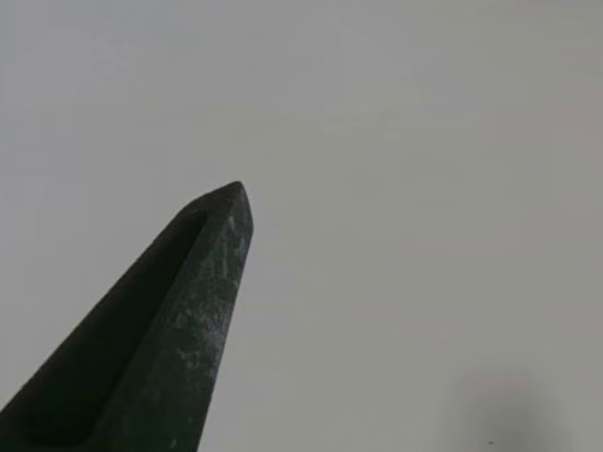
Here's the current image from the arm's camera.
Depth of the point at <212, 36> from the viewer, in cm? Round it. The z-distance from the camera to the point at <212, 36> is 34 cm.
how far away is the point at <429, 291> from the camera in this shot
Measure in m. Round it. Looking through the camera, the point at <429, 291> is about 0.23 m away.
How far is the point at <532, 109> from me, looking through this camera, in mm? In camera coordinates, the point at <532, 109> has a depth of 283 mm.
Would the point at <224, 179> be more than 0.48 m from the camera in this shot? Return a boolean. False
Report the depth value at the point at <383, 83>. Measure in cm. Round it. Seen from the camera, the point at <383, 83> lies at a depth of 30 cm.
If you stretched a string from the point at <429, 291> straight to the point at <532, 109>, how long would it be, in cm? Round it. The distance of the point at <429, 291> from the point at <532, 109> is about 10 cm.
